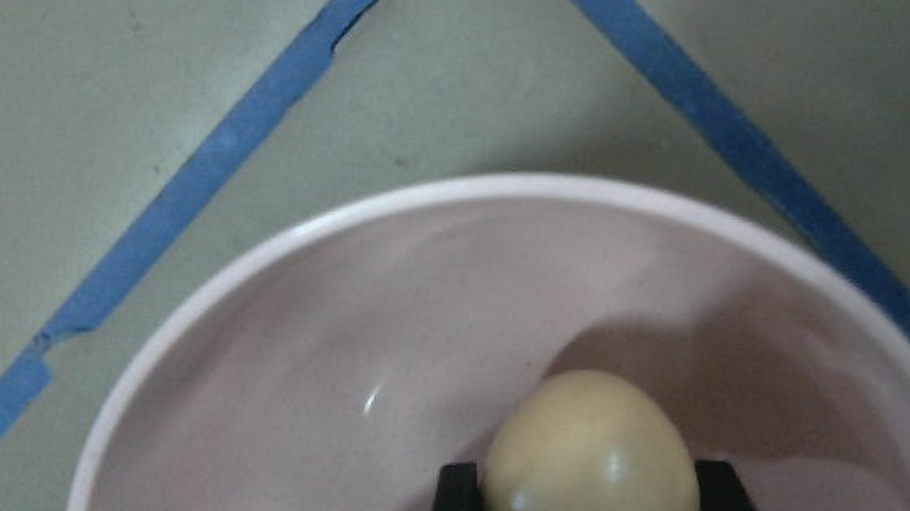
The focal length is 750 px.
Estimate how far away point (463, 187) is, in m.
0.101
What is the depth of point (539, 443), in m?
0.141
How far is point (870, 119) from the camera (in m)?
0.170
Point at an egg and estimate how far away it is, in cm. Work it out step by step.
Position in the image: (588, 480)
Endpoints: (484, 499), (697, 499)
Size in pixels = 697 - 484 = 213 px
Real size ≈ 4.0 cm
Distance = focal length · real size / size in pixels = 750 · 4.0 / 213 = 14.1 cm
